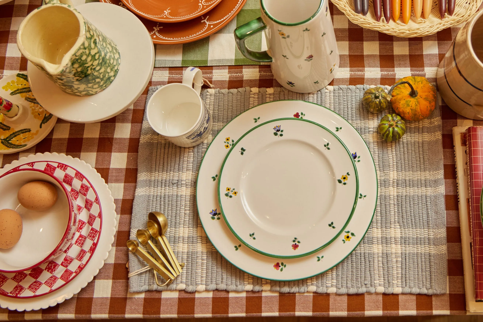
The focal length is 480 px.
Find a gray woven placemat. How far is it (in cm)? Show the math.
Position in the image: (377, 254)
Endpoints: (136, 196), (443, 215)
Size in pixels = √((443 − 136)² + (215 − 196)²) = 308 px
Real size ≈ 48.7 cm
Distance from the camera = focal length × real size / size in pixels = 480 × 48.7 / 308 = 75.9 cm
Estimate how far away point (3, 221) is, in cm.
69.0
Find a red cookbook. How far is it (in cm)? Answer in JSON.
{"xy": [482, 251], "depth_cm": 71.4}
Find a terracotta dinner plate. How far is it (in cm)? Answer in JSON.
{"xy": [198, 22], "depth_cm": 84.6}
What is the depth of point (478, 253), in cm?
71.4
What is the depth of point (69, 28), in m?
0.716
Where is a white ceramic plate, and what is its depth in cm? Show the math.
Position in the image: (258, 259)
Endpoints: (216, 247), (361, 137)
Size in pixels = √((361 − 216)² + (247 − 137)²) = 182 px
Real size ≈ 28.1 cm
Distance from the camera = focal length × real size / size in pixels = 480 × 28.1 / 182 = 74.1 cm
